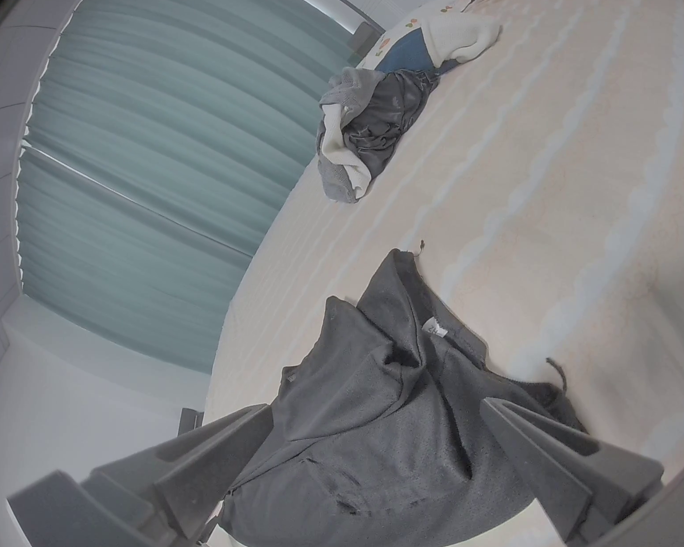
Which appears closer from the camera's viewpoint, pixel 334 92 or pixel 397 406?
pixel 397 406

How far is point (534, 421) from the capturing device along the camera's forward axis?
49mm

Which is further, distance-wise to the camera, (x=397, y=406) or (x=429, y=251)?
(x=429, y=251)

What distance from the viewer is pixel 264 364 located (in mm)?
421

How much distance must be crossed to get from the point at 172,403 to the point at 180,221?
1751 mm

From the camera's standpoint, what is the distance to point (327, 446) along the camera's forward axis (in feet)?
0.550

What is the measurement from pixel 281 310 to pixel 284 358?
129 mm

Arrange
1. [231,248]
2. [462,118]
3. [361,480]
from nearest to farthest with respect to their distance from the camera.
[361,480], [462,118], [231,248]

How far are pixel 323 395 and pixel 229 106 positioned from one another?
1.686 m

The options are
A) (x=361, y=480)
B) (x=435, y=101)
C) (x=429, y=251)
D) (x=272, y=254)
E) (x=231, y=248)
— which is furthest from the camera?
(x=231, y=248)

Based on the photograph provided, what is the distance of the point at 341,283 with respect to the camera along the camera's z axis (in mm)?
290

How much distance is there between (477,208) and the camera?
157 millimetres

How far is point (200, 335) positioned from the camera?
2029 mm

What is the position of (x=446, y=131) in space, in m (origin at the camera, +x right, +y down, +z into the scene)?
(0.122, -0.176, 0.239)

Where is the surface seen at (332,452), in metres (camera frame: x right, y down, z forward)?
(-0.012, 0.148, 0.159)

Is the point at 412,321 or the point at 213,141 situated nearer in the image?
the point at 412,321

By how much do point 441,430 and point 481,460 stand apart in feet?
0.091

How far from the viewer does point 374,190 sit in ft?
1.081

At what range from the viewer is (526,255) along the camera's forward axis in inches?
4.33

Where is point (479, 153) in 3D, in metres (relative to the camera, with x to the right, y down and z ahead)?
(0.124, -0.114, 0.178)

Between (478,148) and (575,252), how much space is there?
14.5 centimetres

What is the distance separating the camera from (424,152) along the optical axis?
25.8cm

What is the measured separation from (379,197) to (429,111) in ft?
0.559
